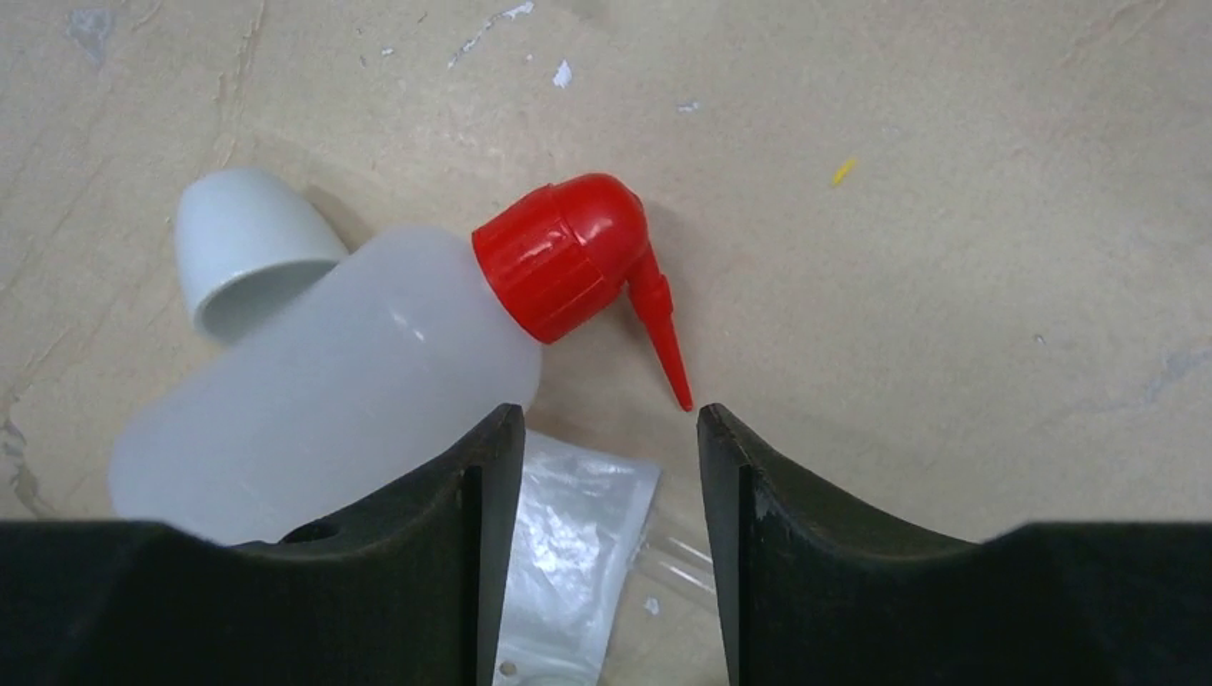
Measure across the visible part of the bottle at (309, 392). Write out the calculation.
Actual size: about 14.4 cm
Edges: (113, 455), (665, 280)
Size in the image = sqrt((665 - 113)^2 + (455 - 280)^2) = 579 px
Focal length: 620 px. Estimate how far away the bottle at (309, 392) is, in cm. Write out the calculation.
Distance from the camera = focal length * actual size / size in the image = 620 * 14.4 / 579 = 15.4 cm
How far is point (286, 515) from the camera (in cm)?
15.3
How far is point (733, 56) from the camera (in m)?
0.169
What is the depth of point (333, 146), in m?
0.187
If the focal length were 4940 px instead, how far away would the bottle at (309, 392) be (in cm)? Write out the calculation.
Distance from the camera = focal length * actual size / size in the image = 4940 * 14.4 / 579 = 122.9 cm
